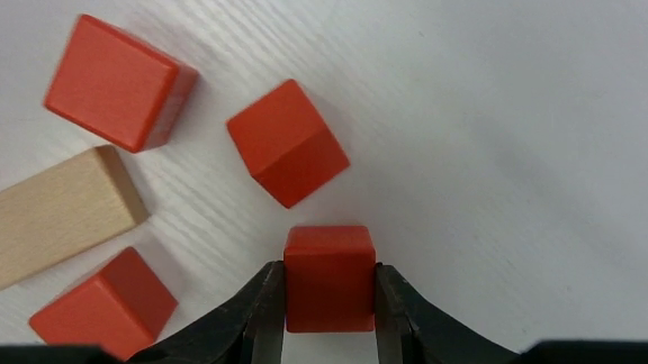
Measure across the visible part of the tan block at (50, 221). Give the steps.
Real size ≈ 2.9 cm
Opposite edges: (30, 178), (68, 258)
Size in pixels = √((68 − 30)² + (258 − 178)²) = 89 px
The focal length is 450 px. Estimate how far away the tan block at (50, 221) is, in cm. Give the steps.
Depth = focal length × real size / size in pixels = 450 × 2.9 / 89 = 14.7 cm
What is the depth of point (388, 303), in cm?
10.6
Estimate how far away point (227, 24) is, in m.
0.150
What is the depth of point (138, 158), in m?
0.158
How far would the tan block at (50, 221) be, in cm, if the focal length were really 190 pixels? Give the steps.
Depth = focal length × real size / size in pixels = 190 × 2.9 / 89 = 6.2 cm
